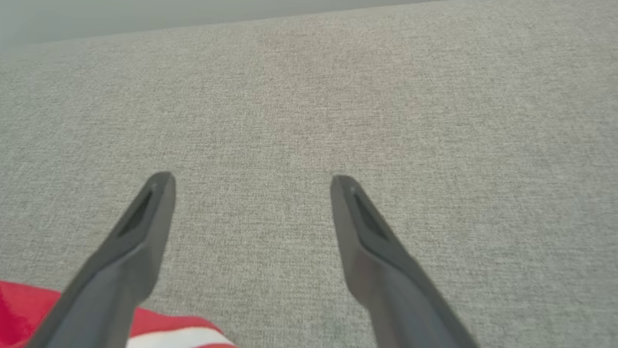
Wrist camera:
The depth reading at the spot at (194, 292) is 17 cm.
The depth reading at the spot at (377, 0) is 53 cm.
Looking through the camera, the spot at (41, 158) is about 23 cm away.
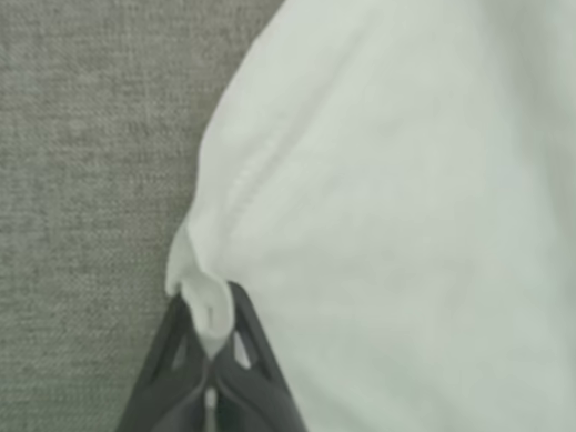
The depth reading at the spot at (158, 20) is 11 cm.
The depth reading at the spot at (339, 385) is 10 cm.
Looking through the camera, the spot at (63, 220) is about 10 cm away.
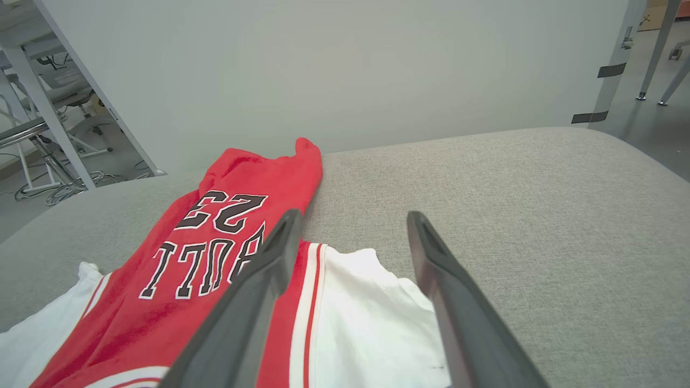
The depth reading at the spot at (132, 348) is 21 cm.
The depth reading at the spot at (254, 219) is 31 cm.
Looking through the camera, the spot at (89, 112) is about 224 cm away.
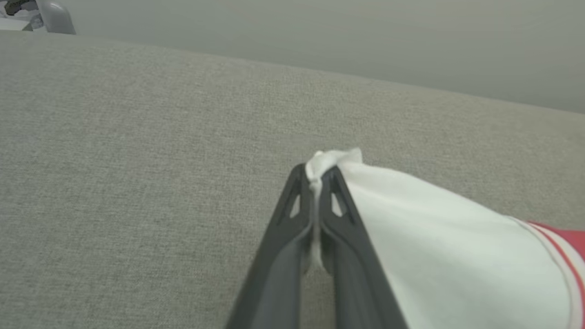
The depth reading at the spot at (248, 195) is 22 cm.
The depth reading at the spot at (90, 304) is 17 cm.
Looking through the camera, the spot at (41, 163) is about 21 cm away.
